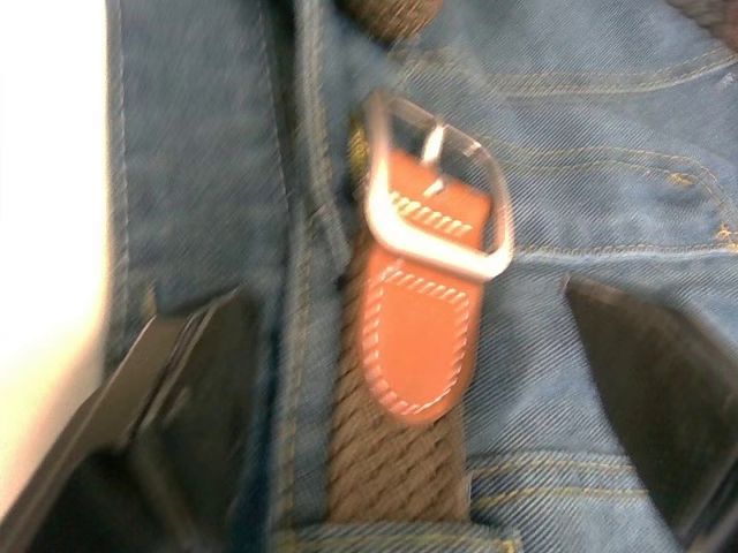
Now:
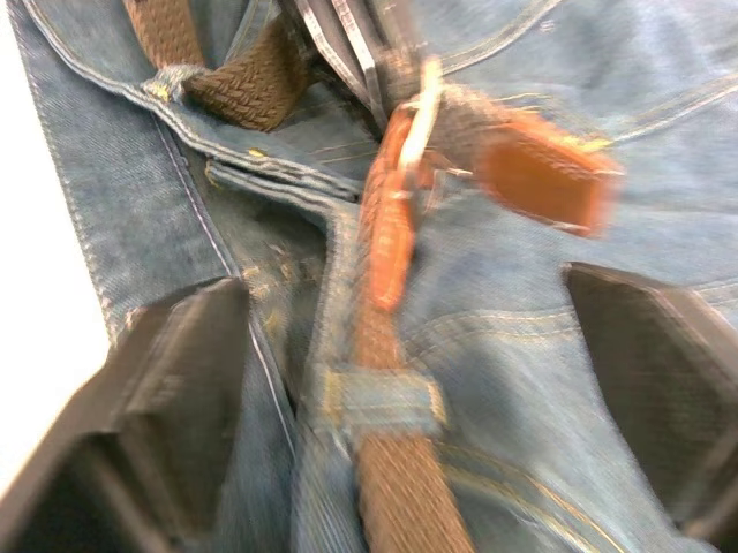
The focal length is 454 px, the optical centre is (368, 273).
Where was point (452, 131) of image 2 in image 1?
moved
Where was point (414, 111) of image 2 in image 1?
moved
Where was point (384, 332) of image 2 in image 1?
moved
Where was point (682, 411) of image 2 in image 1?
on the gripper
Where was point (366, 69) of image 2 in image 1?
moved
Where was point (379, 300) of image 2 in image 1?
moved
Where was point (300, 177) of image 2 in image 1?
moved
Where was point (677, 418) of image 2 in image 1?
on the gripper
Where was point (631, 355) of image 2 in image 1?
on the gripper
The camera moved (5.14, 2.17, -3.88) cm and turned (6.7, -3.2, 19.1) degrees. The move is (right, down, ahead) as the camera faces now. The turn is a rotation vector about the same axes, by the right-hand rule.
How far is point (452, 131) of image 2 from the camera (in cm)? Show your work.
Same point in image 1: it moved, so can't triangulate
Depth by eye ≈ 12.9 cm
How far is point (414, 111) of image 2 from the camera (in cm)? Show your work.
Same point in image 1: it moved, so can't triangulate
Depth by eye ≈ 12.6 cm
